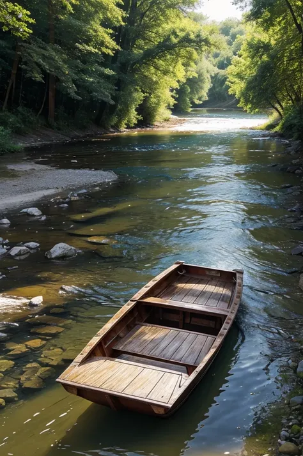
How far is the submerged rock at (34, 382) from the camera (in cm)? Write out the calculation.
Edges: (21, 384), (44, 384)
Physical size ~ 24.7 cm
Size in pixels = 44 - 21 = 23 px
Focal length ~ 390 px
Depth = focal length * physical size / size in pixels = 390 * 24.7 / 23 = 418.8 cm
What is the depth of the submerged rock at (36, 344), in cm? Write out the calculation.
Edges: (25, 345), (46, 342)
Physical size ~ 27.4 cm
Size in pixels = sqrt((46 - 25)**2 + (345 - 342)**2) = 21 px
Depth = focal length * physical size / size in pixels = 390 * 27.4 / 21 = 508.9 cm
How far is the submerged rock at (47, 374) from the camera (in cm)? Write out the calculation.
Edges: (37, 376), (54, 369)
Physical size ~ 21.2 cm
Size in pixels = sqrt((54 - 37)**2 + (376 - 369)**2) = 18 px
Depth = focal length * physical size / size in pixels = 390 * 21.2 / 18 = 459.3 cm
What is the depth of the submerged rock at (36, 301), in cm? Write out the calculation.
Edges: (28, 302), (43, 300)
Physical size ~ 23.3 cm
Size in pixels = sqrt((43 - 28)**2 + (302 - 300)**2) = 15 px
Depth = focal length * physical size / size in pixels = 390 * 23.3 / 15 = 605.8 cm
